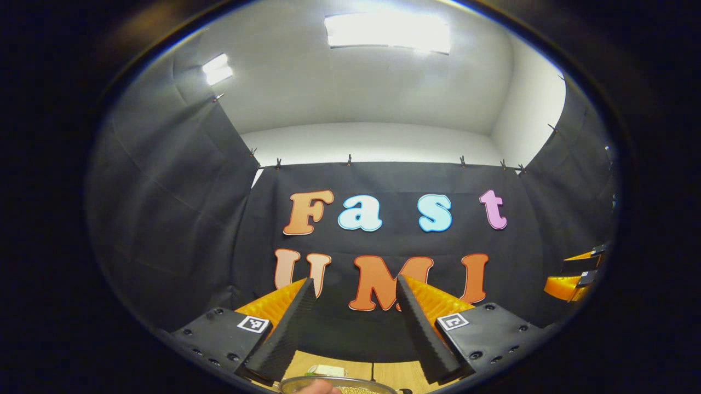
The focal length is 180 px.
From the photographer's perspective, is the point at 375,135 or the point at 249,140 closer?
the point at 375,135

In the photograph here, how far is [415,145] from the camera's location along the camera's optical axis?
5.929ft

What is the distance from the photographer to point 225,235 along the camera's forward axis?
71.4cm

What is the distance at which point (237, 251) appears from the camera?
2.413ft

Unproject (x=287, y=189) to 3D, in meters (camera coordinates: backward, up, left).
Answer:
(-1.061, 0.068, 0.405)

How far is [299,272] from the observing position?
2.348 ft

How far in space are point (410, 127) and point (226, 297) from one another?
8.641 feet

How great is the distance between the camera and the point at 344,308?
0.59 meters

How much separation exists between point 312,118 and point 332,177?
1.62 metres

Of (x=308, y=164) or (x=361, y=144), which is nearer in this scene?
(x=308, y=164)

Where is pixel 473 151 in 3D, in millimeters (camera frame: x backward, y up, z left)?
(-1722, 682, -1570)

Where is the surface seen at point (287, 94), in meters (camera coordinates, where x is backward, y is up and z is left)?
(-1.744, 1.522, 0.803)

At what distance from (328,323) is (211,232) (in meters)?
0.72

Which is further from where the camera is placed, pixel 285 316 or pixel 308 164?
pixel 308 164

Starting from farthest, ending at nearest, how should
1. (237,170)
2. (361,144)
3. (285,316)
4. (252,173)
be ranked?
1. (361,144)
2. (252,173)
3. (237,170)
4. (285,316)

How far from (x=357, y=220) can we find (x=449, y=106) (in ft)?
7.08

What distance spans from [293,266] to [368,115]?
2.15 metres

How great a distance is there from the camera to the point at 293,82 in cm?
158.8

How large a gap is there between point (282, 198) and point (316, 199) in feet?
0.76

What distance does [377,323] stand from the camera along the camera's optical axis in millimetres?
529

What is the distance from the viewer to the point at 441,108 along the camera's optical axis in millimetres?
1756

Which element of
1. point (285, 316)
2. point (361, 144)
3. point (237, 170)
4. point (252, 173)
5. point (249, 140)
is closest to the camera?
point (285, 316)

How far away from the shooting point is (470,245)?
631 mm
